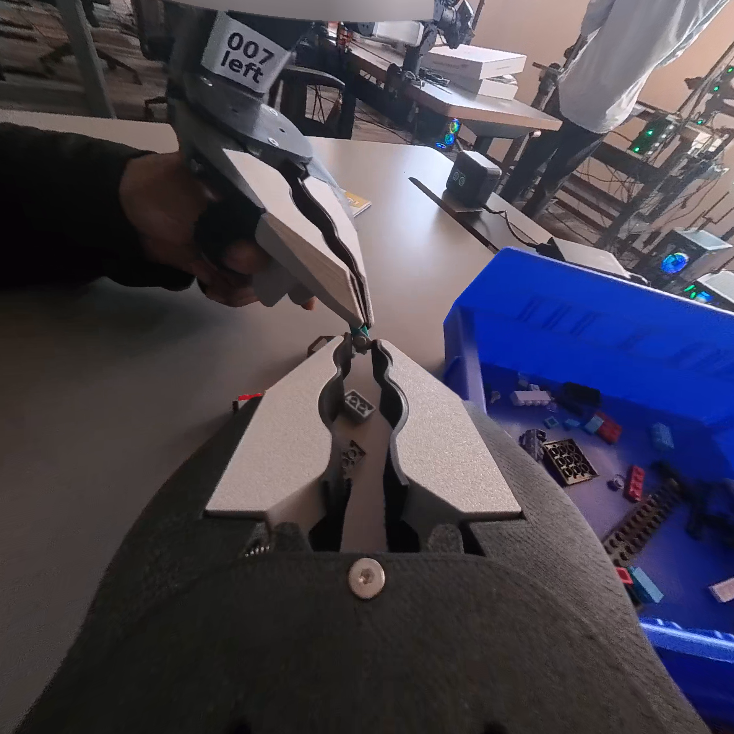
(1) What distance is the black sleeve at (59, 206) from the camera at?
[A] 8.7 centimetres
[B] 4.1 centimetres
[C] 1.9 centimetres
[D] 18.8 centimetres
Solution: D
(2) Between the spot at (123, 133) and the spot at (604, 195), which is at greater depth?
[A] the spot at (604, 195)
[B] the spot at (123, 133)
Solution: A
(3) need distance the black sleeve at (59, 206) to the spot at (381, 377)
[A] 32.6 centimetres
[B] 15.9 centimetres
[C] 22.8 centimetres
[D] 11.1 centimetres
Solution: C
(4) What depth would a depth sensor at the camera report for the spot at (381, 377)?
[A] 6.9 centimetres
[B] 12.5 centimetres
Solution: B
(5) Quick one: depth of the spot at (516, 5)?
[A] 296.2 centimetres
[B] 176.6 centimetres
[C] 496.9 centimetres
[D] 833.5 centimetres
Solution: A
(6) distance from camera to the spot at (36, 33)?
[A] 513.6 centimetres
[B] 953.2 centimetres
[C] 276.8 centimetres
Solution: C
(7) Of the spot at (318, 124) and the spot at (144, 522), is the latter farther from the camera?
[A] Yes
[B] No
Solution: B
